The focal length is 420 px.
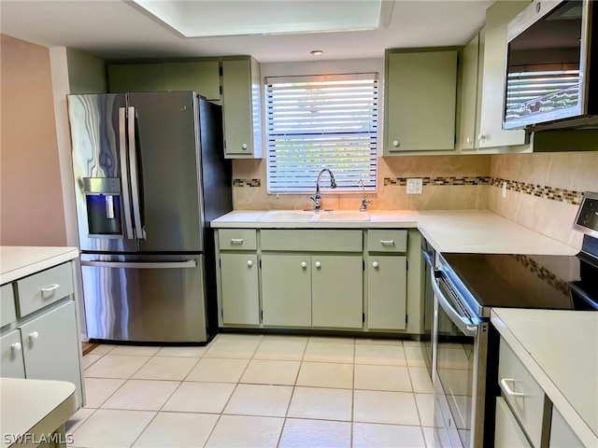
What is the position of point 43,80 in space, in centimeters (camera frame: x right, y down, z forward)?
(-177, -99, 291)

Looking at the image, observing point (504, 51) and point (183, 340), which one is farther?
point (183, 340)

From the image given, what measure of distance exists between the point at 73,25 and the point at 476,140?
250 cm

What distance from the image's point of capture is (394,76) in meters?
2.97

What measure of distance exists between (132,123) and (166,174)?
0.39 m

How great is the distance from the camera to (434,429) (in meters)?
2.01

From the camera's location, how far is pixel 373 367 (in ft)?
8.73

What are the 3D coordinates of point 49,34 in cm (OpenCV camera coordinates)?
(-152, -116, 255)

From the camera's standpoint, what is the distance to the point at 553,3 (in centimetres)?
127

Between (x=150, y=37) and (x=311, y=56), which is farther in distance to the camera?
(x=311, y=56)

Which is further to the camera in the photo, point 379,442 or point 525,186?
point 525,186

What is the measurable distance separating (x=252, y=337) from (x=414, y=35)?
2362mm

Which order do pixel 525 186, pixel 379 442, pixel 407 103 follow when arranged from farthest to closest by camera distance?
pixel 407 103 > pixel 525 186 > pixel 379 442

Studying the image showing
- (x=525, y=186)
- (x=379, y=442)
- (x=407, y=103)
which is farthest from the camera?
(x=407, y=103)

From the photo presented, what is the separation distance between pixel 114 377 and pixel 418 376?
6.13ft

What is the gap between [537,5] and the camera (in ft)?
4.52

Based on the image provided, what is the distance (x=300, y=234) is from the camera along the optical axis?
2949 mm

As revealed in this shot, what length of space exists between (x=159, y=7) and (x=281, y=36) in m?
0.75

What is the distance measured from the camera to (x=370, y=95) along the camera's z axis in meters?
3.35

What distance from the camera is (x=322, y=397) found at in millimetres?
2338

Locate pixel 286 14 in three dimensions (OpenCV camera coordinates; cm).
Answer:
(-8, -129, 259)

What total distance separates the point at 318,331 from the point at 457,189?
156cm

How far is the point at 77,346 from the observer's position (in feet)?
6.75
